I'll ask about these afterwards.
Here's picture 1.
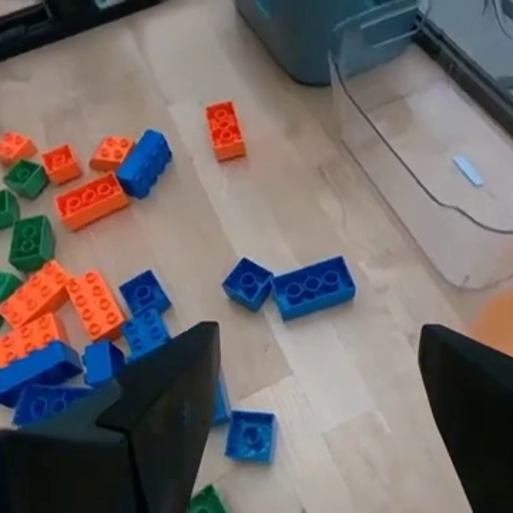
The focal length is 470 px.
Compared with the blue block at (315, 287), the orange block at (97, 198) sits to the left in the photo.
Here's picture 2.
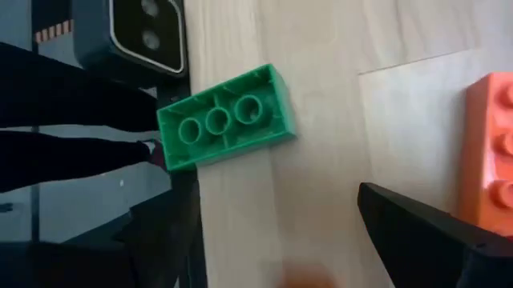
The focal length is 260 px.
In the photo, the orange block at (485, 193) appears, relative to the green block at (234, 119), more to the right.
